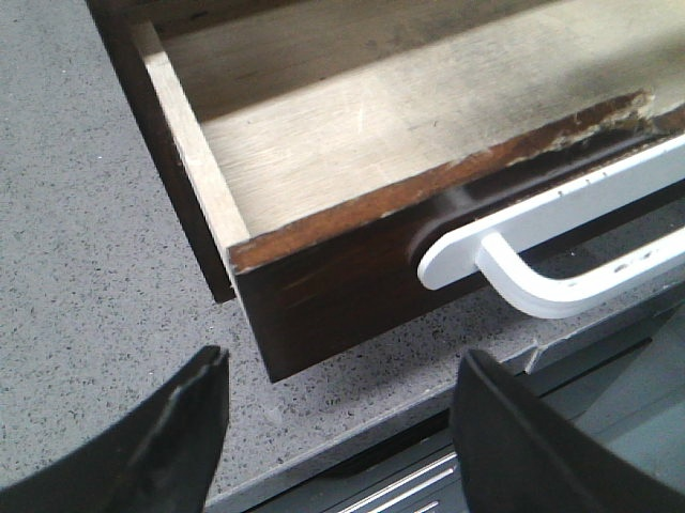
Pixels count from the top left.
- Find how much deeper pixel (548,246) is than pixel (503,158) in this image. Round it.
- About 4 centimetres.
- Tell me which of pixel (424,102) and pixel (476,437) sits nearer to the lens.
- Pixel (476,437).
- What's the spatial distance between pixel (18,328) and pixel (548,246)? Round it.
- About 32 centimetres.
- Please verify whether the lens is less than 20 centimetres from pixel (344,404). Return a boolean.
- False
- From the camera's point of view, is pixel (18,328) more than 20 centimetres away? Return a boolean.
- True
- Determine the distance from pixel (476,437) to pixel (344,404). Round it.
- About 21 centimetres.
- What depth does the camera see pixel (160,382) at? Round it.
- About 31 centimetres.
- Distance from pixel (503,158) to pixel (160,382)? Round it.
- About 25 centimetres.
